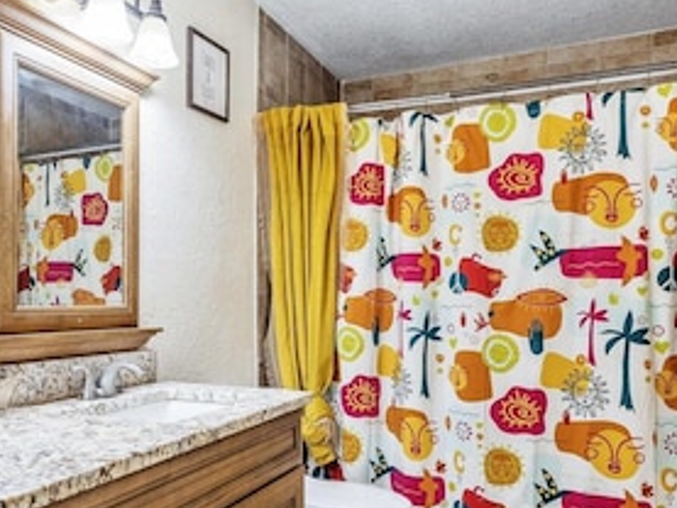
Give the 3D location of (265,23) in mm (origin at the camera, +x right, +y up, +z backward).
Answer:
(-312, 909, -2750)

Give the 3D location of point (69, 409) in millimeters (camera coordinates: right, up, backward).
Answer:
(-622, -358, -1462)

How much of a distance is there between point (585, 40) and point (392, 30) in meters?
0.87

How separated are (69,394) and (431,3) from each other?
202 centimetres

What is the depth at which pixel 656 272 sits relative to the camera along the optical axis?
2279 mm

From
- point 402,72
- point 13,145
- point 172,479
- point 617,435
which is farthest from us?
point 402,72

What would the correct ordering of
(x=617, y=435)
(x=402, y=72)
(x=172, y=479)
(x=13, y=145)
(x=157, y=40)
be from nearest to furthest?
(x=172, y=479), (x=13, y=145), (x=157, y=40), (x=617, y=435), (x=402, y=72)

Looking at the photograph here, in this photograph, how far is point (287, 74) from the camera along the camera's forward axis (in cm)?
293

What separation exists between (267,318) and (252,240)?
0.33 m

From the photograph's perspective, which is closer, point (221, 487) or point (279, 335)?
point (221, 487)

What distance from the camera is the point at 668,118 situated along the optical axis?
7.52ft

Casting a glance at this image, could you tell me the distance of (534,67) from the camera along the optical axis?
3.28 meters

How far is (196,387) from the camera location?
5.95 feet

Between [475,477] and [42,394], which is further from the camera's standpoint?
[475,477]

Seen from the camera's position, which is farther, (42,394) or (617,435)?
(617,435)

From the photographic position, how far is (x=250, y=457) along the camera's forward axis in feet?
4.66

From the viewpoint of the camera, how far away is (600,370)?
2.29 meters

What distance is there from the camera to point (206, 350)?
2247 millimetres

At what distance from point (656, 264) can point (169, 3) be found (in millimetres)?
1741

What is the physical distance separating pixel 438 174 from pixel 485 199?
192mm

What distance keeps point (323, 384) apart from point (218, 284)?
57 cm

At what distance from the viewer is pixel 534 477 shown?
2314 mm

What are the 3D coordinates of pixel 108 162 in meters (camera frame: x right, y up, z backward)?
(-0.64, 0.25, -1.82)
